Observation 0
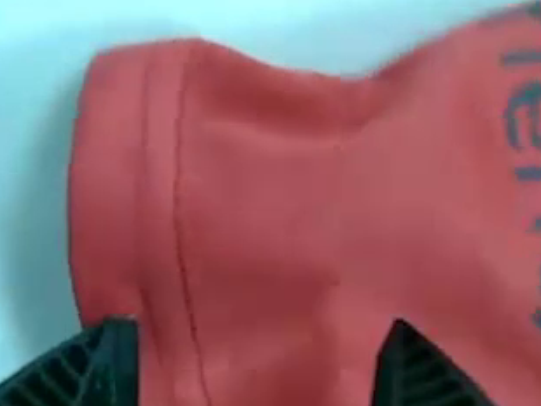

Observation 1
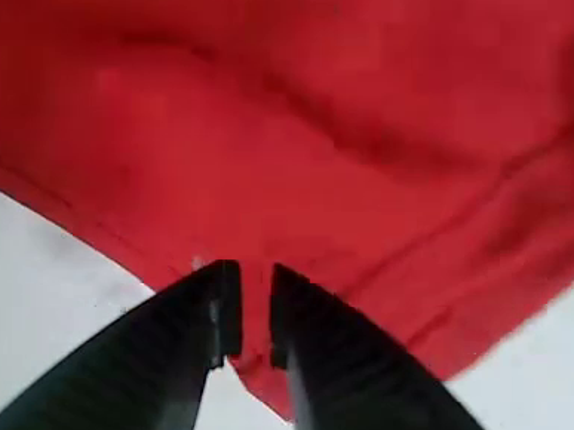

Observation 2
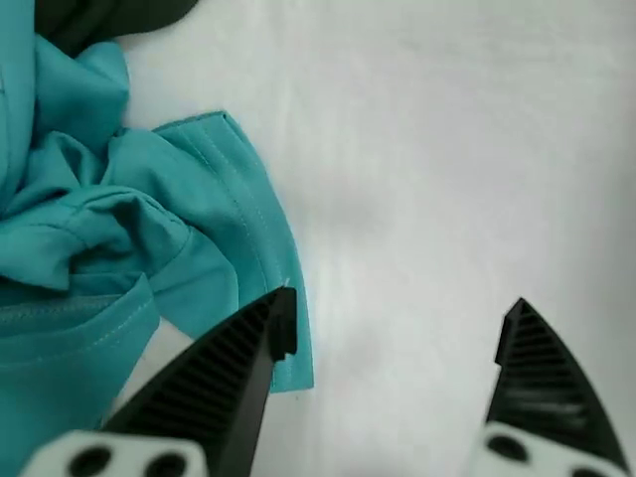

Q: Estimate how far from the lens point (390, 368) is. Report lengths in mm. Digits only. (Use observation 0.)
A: 116
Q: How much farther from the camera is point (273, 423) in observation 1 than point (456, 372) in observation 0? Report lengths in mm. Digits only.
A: 107
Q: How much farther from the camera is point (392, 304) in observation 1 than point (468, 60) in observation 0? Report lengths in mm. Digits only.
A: 32
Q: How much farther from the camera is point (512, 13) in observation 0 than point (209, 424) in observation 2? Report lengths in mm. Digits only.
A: 74
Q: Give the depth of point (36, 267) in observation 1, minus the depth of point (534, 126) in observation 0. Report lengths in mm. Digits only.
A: 38
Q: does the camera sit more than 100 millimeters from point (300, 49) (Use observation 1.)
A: yes
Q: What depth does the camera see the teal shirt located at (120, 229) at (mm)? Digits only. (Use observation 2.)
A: 152
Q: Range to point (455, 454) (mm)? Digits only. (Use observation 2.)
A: 183
